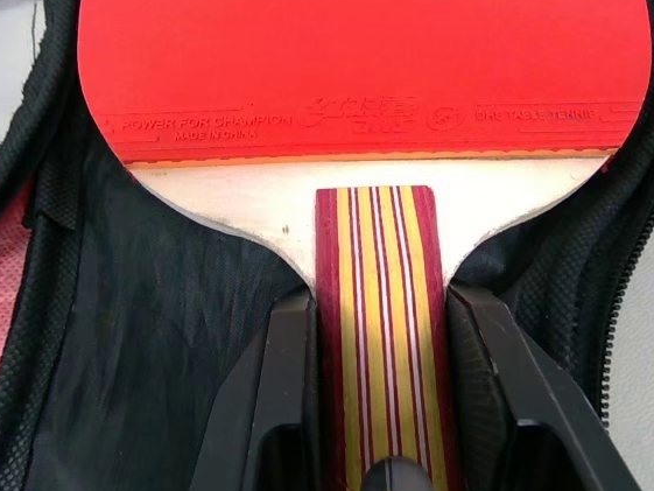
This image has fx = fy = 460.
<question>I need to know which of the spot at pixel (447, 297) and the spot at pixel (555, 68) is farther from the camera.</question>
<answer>the spot at pixel (555, 68)</answer>
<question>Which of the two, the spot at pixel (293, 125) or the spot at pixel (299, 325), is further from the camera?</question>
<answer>the spot at pixel (293, 125)</answer>
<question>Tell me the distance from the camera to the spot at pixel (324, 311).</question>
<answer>8.6cm</answer>
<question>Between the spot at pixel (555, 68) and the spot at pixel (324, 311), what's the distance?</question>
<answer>8.1cm</answer>
